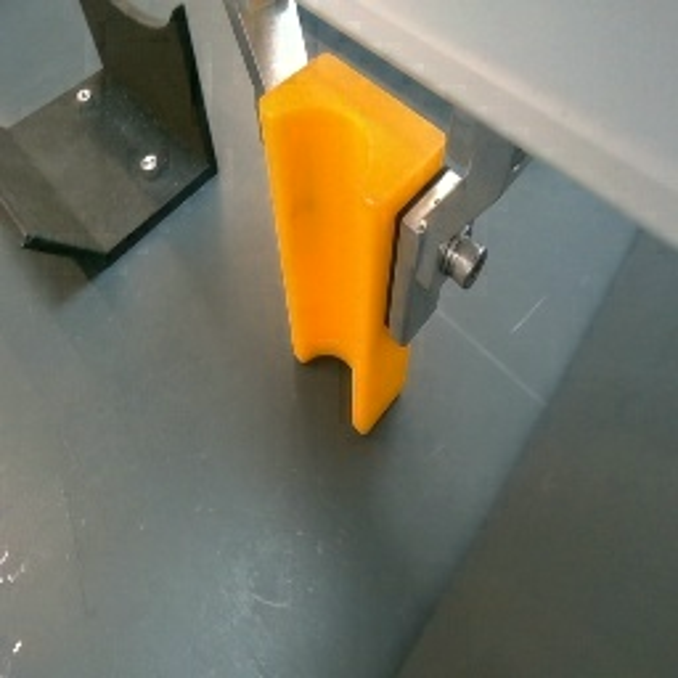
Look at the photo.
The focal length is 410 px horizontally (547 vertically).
Q1. ok so pixel x=54, y=226 and pixel x=430, y=207, which one is further away from the camera in this shot
A1. Pixel x=54, y=226

Q2. ok so pixel x=51, y=173 and pixel x=459, y=610, which one is further away from the camera in this shot
A2. Pixel x=51, y=173

Q3. ok so pixel x=115, y=268 and pixel x=199, y=573, which one is further away from the camera in this shot
A3. Pixel x=115, y=268

Q4. what is distance of pixel x=173, y=337 to the camera
A4. Approx. 207 millimetres

Q5. How distant is pixel x=115, y=268 from pixel x=459, y=610?
A5. Approx. 208 millimetres

Q6. Kindly provide the distance between pixel x=54, y=226 and pixel x=430, y=207.
A6. Approx. 194 millimetres

